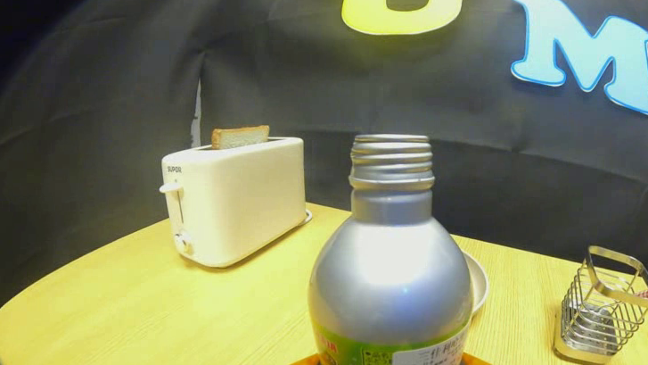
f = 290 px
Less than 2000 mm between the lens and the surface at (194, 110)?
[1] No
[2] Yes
2
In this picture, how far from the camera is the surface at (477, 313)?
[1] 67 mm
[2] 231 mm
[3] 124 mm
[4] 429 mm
2
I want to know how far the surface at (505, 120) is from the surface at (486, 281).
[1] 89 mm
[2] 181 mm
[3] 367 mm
3
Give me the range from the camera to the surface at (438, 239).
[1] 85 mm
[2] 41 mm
1
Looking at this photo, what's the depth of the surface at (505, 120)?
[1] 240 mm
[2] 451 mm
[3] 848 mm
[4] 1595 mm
2
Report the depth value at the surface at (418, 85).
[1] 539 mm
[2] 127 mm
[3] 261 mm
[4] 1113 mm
1
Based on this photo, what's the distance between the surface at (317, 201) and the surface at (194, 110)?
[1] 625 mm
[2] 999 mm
1
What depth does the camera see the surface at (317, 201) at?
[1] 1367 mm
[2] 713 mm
2
